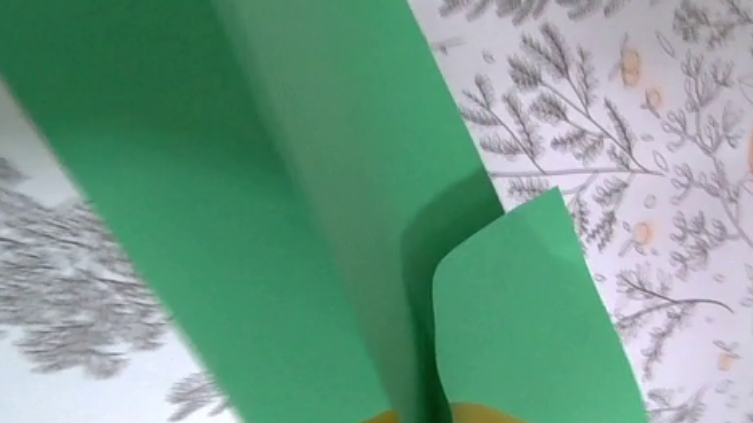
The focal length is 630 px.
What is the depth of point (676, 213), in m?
0.27
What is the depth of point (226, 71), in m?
0.16
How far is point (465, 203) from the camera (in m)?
0.21
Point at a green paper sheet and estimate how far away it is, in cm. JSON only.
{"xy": [200, 24], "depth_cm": 15.9}
